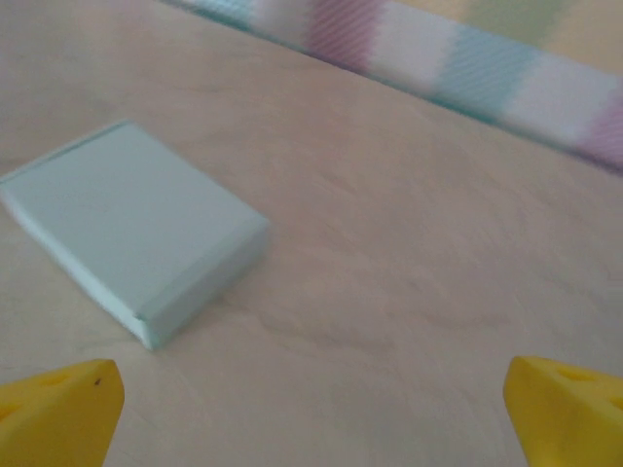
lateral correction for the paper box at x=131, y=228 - left
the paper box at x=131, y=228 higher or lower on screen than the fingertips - higher
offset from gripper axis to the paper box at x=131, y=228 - left by 0.113 m; down by 0.030 m
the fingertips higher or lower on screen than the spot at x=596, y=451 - higher
